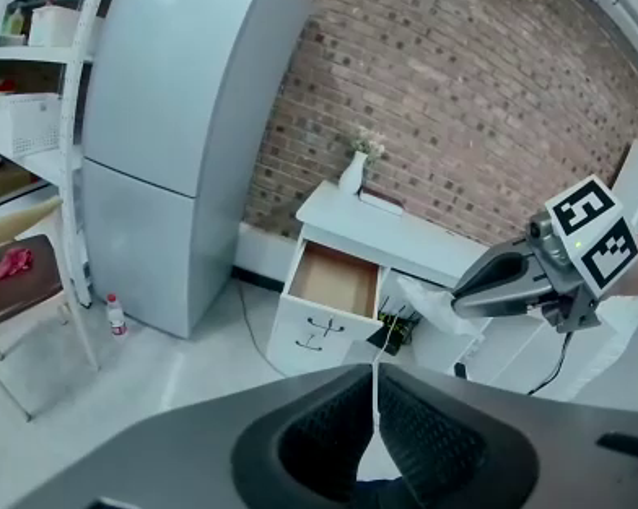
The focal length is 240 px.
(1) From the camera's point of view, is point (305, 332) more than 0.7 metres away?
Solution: yes
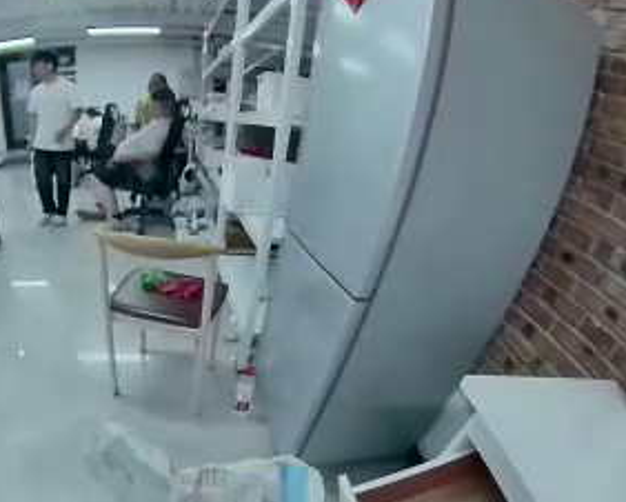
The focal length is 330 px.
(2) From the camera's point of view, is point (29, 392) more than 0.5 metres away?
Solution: yes
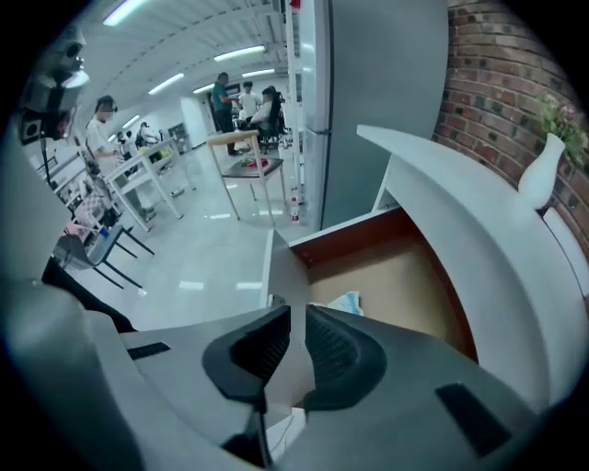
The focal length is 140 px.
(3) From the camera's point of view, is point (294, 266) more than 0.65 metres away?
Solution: no
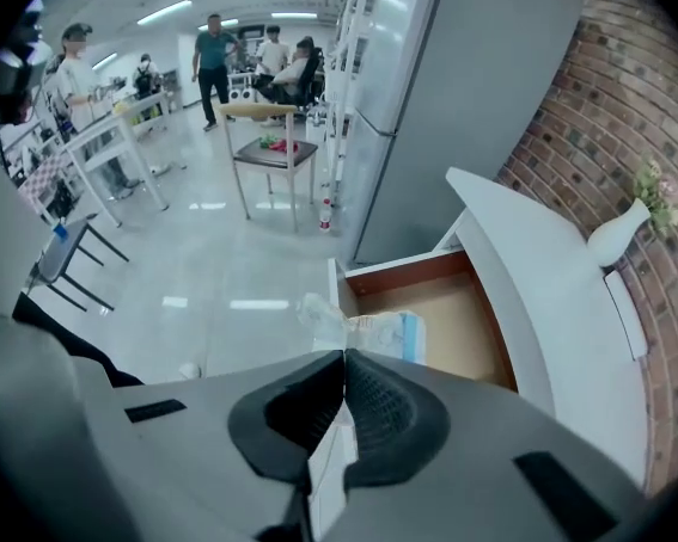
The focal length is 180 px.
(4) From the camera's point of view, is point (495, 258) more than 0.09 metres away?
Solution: yes
